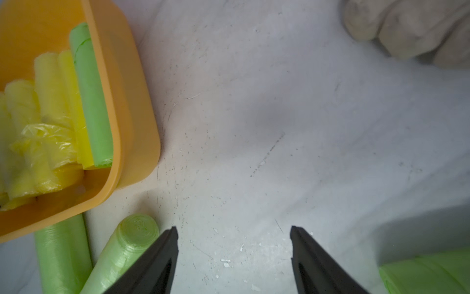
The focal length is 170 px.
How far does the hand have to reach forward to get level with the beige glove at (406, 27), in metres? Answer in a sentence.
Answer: In the pointing direction, the distance still to close between the jaws and the beige glove at (406, 27) is 0.09 m.
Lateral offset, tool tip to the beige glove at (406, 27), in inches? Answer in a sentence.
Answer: Laterally, the beige glove at (406, 27) lies away from the gripper tips by 5 in to the right.
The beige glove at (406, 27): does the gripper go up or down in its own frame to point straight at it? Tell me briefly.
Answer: The gripper should go up.
